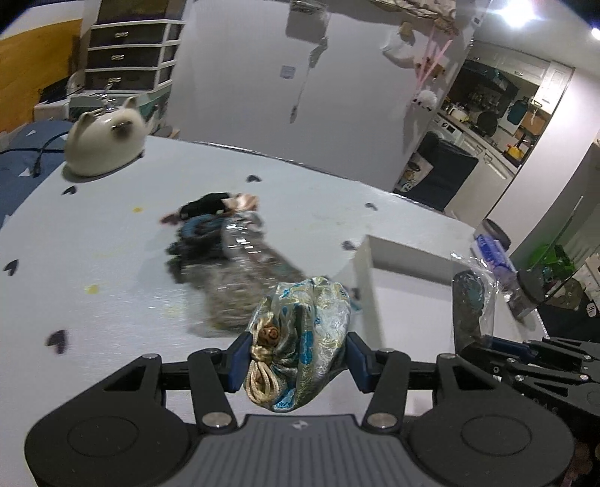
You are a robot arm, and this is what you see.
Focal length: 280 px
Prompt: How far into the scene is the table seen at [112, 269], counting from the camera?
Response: It's roughly 299 mm from the lens.

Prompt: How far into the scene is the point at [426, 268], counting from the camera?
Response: It's roughly 468 mm from the lens.

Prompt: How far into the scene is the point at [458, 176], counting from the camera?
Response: It's roughly 1303 mm from the lens.

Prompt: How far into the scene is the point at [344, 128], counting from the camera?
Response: It's roughly 1104 mm from the lens.

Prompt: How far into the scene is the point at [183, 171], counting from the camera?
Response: It's roughly 475 mm from the lens.

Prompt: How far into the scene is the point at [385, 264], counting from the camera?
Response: It's roughly 459 mm from the lens.

